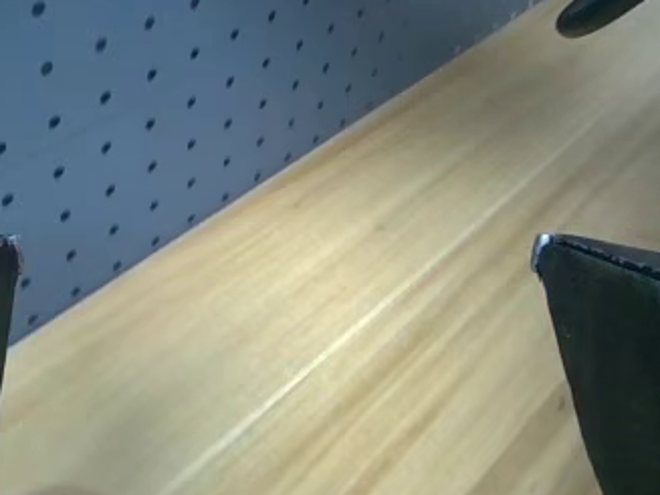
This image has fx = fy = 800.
Depth reading at the surface at x=229, y=154?
Answer: 39.4 cm
Depth reading at the surface at x=3, y=75?
Answer: 25.8 cm
Depth reading at the surface at x=162, y=112?
Answer: 33.6 cm
Depth reading at the surface at x=626, y=122?
Answer: 51.3 cm
Depth reading at the surface at x=408, y=308?
Answer: 38.9 cm
